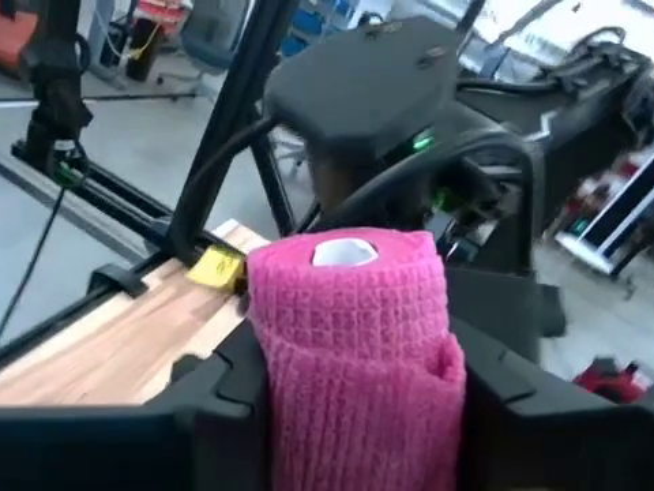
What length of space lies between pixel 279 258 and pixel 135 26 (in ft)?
13.780

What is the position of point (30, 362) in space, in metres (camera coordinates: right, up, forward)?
(-0.255, -0.100, 0.363)

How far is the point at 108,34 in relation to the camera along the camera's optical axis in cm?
341.1

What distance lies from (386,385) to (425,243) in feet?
0.094

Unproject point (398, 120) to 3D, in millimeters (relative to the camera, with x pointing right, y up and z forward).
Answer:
(24, 41, 147)

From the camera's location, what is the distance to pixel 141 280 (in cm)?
51.0

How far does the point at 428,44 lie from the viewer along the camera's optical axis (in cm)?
16.6

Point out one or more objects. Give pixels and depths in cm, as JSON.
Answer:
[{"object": "bandage", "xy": [354, 347], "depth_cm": 6.8}]

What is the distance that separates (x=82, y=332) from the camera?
41.6cm

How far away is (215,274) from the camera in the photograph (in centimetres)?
58.1

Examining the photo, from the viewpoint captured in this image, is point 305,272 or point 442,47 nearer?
point 305,272

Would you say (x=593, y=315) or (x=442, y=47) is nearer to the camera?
(x=442, y=47)

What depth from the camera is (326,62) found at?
16.6cm

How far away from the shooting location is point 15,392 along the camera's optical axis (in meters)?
0.337

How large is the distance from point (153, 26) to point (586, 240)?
12.227ft

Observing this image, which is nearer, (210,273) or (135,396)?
(135,396)

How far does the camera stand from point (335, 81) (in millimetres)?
159

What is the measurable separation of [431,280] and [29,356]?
1.357 feet
